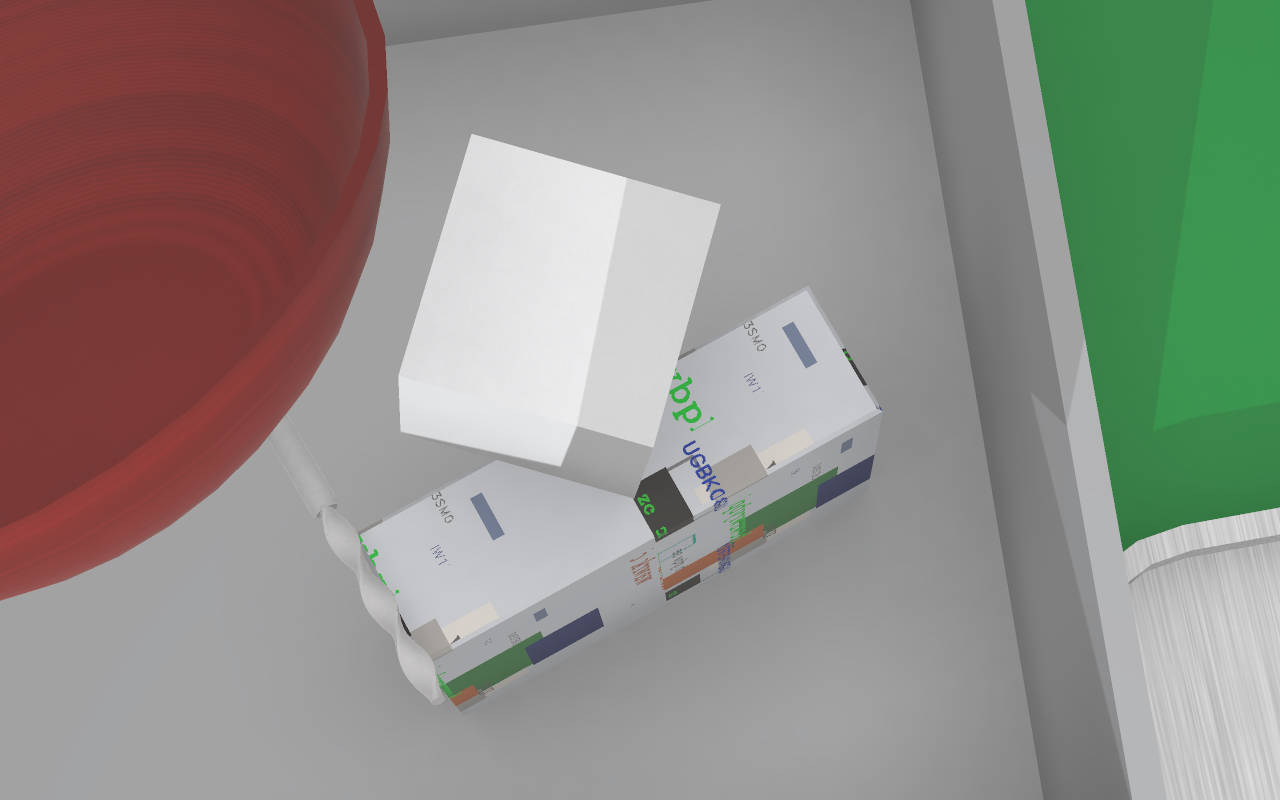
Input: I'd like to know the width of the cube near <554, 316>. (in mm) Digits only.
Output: 42
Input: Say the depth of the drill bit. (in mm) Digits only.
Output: 485
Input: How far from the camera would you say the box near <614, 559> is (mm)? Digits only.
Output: 487
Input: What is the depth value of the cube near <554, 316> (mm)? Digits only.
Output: 451
